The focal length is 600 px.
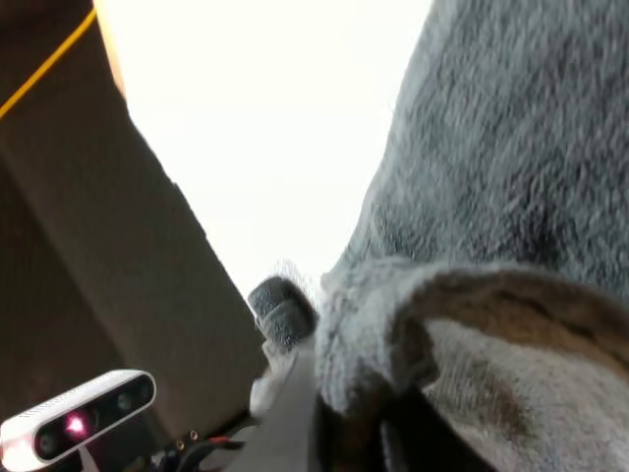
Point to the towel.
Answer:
(511, 325)

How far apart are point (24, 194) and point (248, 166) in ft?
2.662

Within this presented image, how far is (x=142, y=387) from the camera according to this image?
13.84 inches

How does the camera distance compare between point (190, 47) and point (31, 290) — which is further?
point (31, 290)

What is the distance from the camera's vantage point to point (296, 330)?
42.6 centimetres

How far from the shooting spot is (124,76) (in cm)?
66.0

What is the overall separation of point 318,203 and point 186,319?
2.846 feet

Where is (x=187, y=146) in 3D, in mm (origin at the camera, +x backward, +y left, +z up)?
(-544, 122, 90)

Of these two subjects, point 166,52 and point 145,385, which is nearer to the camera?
point 145,385

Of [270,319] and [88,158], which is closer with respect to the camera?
[270,319]

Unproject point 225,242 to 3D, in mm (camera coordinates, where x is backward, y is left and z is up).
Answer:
(-621, 100, 3)

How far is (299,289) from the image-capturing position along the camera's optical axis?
439 mm

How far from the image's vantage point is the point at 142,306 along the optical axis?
1106mm

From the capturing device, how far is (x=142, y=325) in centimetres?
110.6

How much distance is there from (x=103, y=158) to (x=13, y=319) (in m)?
0.321

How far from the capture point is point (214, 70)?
1.174 feet

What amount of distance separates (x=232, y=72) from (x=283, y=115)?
0.056 meters

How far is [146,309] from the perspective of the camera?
3.637 feet
